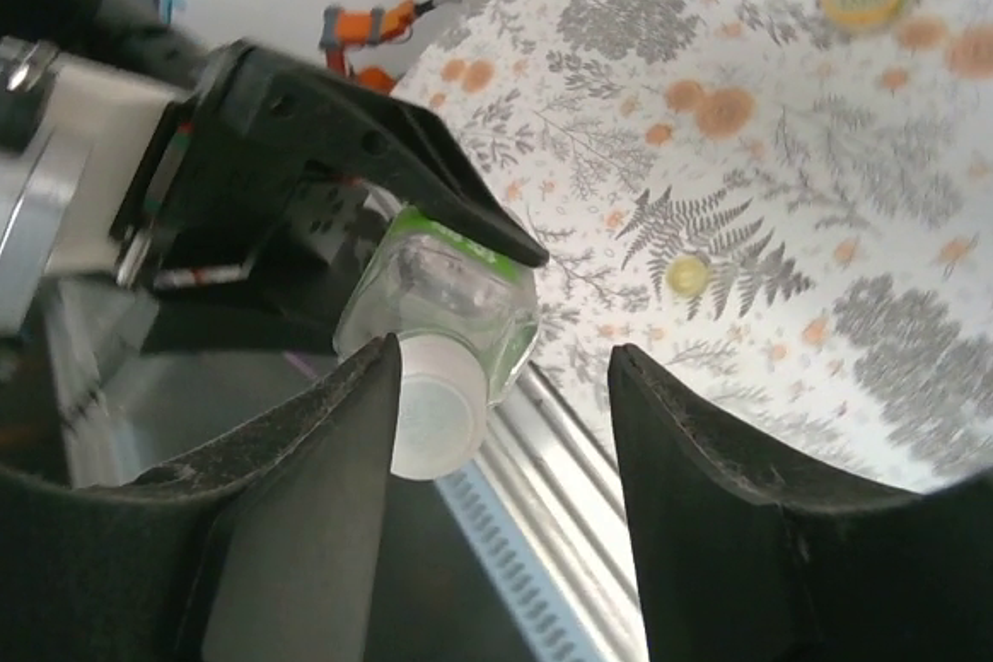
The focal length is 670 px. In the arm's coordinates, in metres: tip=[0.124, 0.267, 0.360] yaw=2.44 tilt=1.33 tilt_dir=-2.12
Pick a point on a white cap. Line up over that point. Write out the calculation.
White cap: pixel (446, 388)
Spot straight below the gripper: (810, 489)
Error right in the picture ≈ -0.020 m
Error up in the picture ≈ -0.004 m
Picture right, in the arm's axes = (cos(yaw), sin(yaw)) = (cos(2.44), sin(2.44)) = (-0.764, 0.645)
Picture up, in the arm's axes = (-sin(yaw), cos(yaw)) = (-0.645, -0.764)
Move = error right × picture right + error up × picture up = -0.020 × (-0.764, 0.645) + (-0.004) × (-0.645, -0.764) = (0.018, -0.010) m
New position = tip + move = (0.124, 0.267) + (0.018, -0.010) = (0.142, 0.257) m
Distance to move = √(0.018² + (-0.010)²) = 0.021 m
Lined up before the move (within 0.02 m)? 0.021 ≥ 0.02, so no
